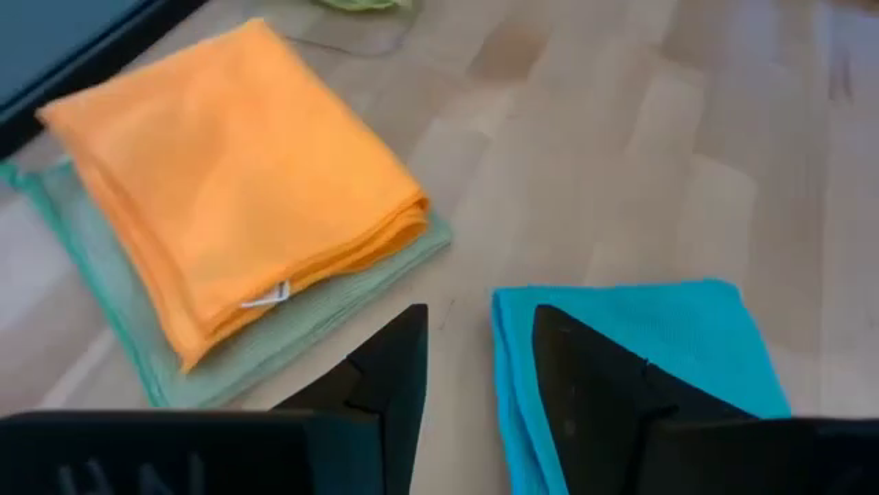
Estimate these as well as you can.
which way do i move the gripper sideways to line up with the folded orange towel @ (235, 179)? Left
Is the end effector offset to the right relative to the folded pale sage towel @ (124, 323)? Yep
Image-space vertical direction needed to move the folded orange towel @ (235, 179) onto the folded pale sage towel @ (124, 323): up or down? Down
